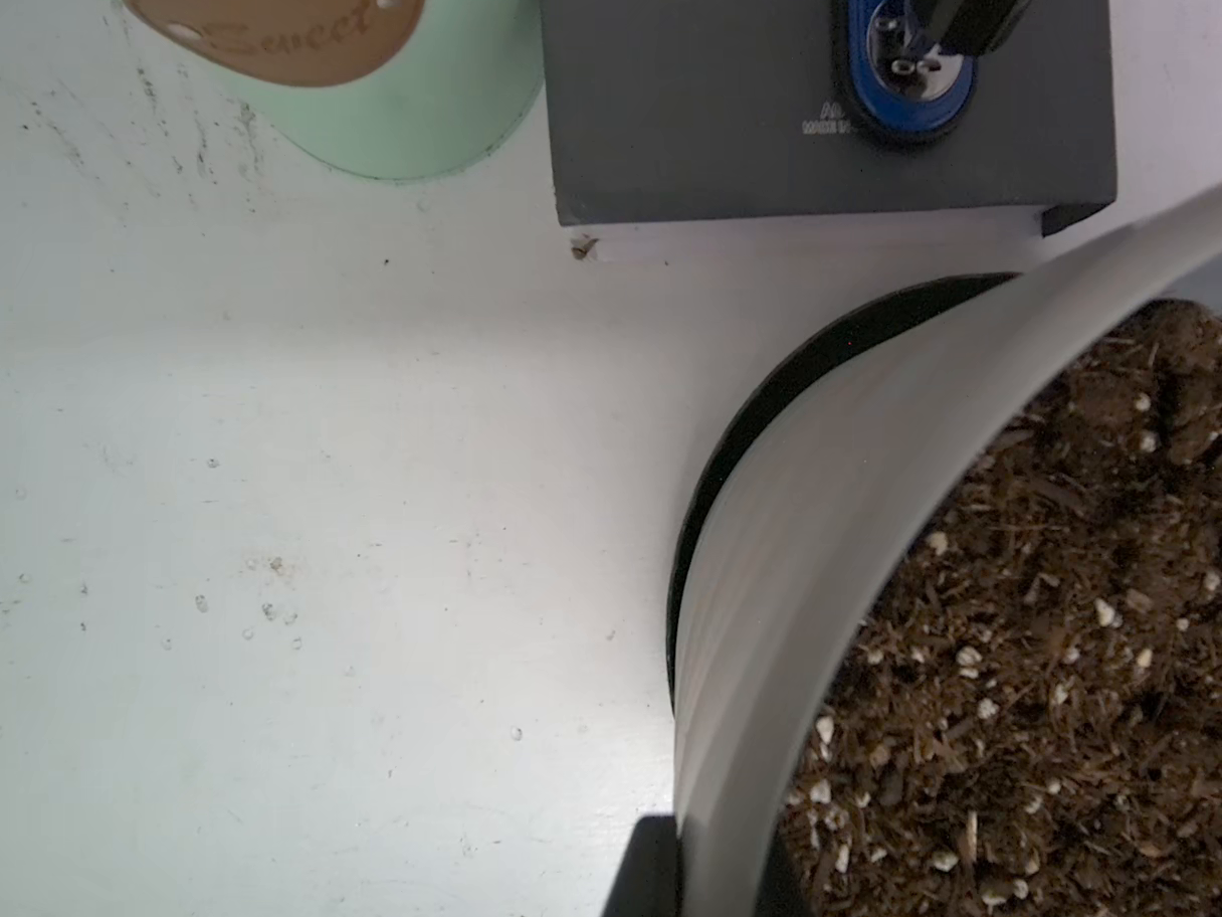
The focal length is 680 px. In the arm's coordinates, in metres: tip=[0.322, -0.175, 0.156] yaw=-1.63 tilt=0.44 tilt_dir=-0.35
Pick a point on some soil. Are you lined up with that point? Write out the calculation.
Soil: at (1136, 793)
Where the gripper would land: (713, 847)
Gap right in the image ≈ 0.097 m
Gap up in the image ≈ -0.019 m, after correcting for the viewing angle (in raw pixels, the point is above the landing spot)
Image right, in the arm's axes = (cos(yaw), sin(yaw)) = (cos(-1.63), sin(-1.63)) = (-0.059, -0.998)
Image up, in the arm's axes = (-sin(yaw), cos(yaw)) = (0.998, -0.059)
Move = gap right · image right + gap up · image up = 0.097 · (-0.059, -0.998) + (-0.019) · (0.998, -0.059) = (-0.025, -0.096) m
Target = tip + move = (0.322, -0.175) + (-0.025, -0.096) = (0.297, -0.271) m
Length of the move = √((-0.025)² + (-0.096)²) = 0.099 m
Lined up (within 0.02 m)? 0.099 ≥ 0.02, so no
